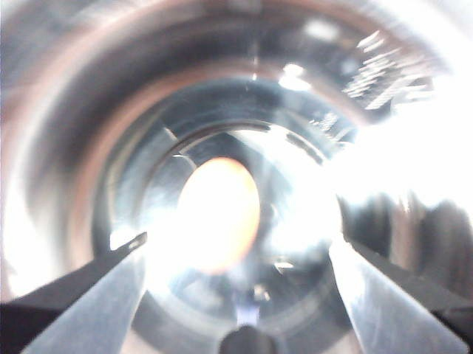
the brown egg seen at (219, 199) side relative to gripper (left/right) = Left
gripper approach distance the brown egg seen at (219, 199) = 2.9 centimetres
